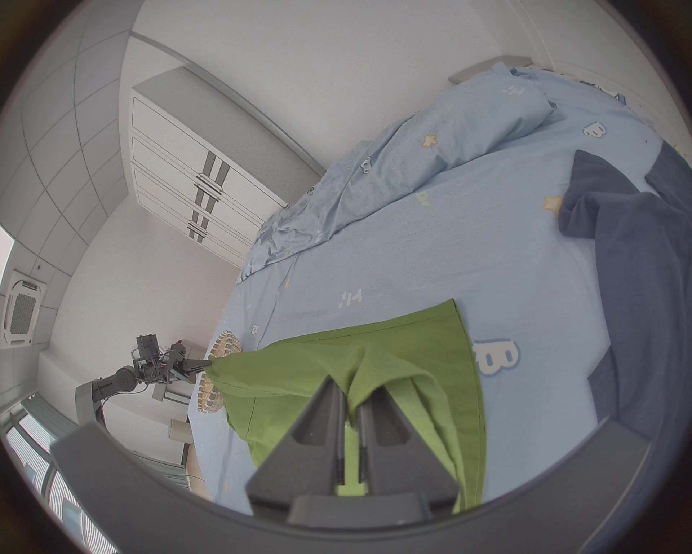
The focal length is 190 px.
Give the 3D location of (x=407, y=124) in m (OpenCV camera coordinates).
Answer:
(0.166, -0.410, 0.403)

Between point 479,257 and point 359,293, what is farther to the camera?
point 359,293

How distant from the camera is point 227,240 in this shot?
177.6 cm

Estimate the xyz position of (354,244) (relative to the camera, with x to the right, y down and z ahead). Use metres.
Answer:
(0.019, -0.073, 0.409)

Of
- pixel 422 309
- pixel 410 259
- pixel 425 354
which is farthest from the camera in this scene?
pixel 410 259

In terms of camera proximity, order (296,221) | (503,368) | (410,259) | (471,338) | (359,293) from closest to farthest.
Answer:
1. (503,368)
2. (471,338)
3. (410,259)
4. (359,293)
5. (296,221)

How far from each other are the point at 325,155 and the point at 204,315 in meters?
3.137

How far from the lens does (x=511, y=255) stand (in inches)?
6.68

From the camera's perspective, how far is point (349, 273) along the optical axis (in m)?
0.368

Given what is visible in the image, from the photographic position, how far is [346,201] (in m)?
0.461

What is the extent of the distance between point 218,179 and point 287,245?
3.198ft

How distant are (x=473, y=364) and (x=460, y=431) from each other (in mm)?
64

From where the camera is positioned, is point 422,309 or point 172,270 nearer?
point 422,309

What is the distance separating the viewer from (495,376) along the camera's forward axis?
132 millimetres

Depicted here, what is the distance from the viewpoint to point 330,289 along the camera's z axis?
1.266 feet

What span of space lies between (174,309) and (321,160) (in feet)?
10.621

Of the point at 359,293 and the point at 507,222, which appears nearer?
the point at 507,222

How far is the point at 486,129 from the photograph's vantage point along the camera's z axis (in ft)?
0.758

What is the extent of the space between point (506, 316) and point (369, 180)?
0.395 metres

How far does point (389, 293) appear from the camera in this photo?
275mm

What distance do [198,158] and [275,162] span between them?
554mm

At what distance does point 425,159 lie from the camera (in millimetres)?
315

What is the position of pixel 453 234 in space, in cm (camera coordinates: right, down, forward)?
(15.5, -6.2, 24.3)
